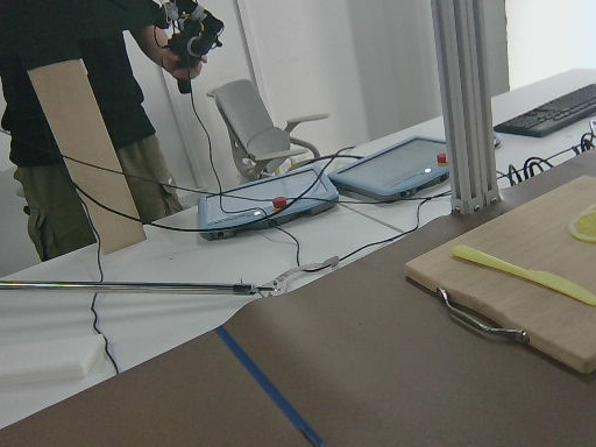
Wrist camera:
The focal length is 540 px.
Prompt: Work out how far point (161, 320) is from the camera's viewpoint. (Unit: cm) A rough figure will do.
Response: 87 centimetres

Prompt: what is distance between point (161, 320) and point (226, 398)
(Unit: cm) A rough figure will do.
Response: 39 centimetres

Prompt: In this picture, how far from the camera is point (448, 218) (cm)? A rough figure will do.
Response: 73 centimetres

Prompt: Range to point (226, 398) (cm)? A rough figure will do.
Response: 51 centimetres

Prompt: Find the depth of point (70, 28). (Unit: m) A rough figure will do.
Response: 1.00 metres

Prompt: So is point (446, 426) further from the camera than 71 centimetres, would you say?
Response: Nope

